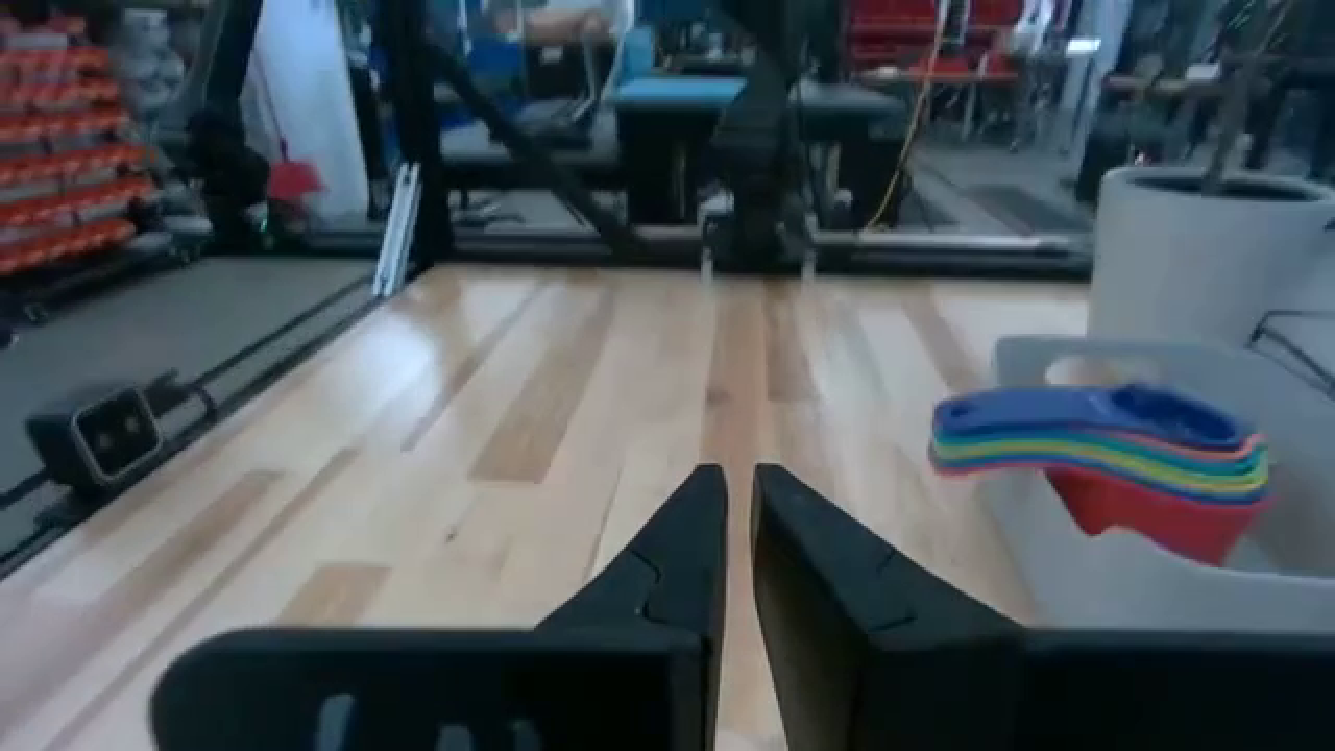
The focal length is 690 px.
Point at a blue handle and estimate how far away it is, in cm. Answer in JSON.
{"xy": [1137, 407], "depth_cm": 31.6}
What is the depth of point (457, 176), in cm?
98.6
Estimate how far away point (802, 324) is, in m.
0.605
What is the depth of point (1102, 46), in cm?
343.6
